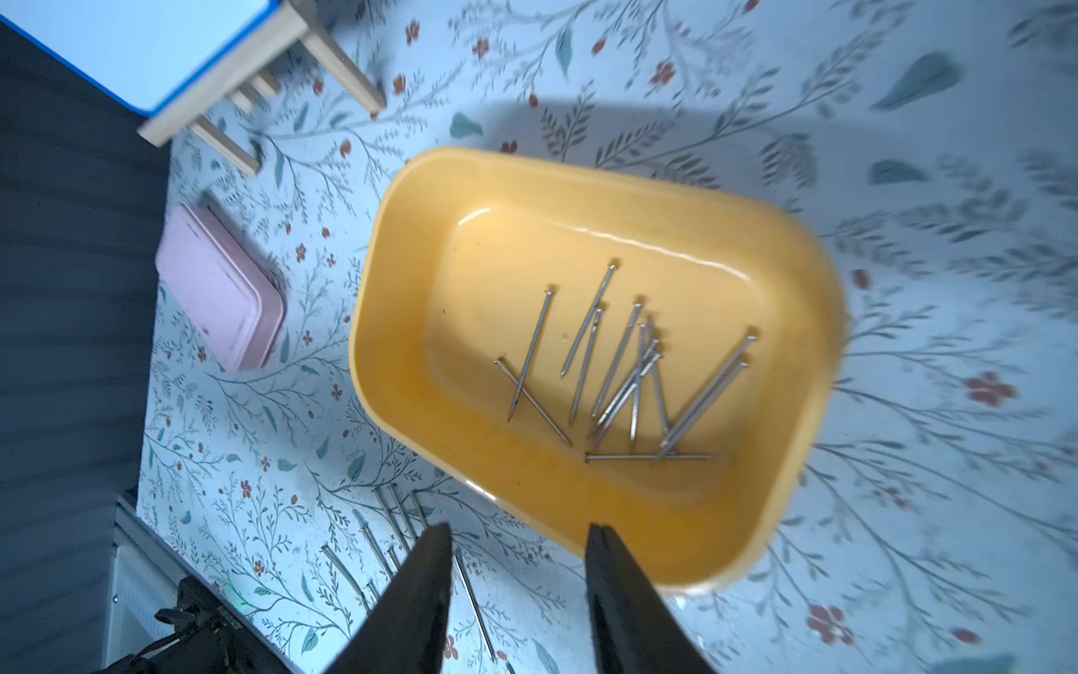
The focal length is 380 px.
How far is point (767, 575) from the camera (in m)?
0.204
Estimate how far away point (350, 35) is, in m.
0.350
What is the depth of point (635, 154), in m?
0.237
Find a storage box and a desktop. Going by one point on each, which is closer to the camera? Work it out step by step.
Storage box: pixel (403, 274), depth: about 25.6 cm
Desktop: pixel (876, 105), depth: about 18.6 cm
Compare the depths: 18.6 < 25.6
Answer: desktop
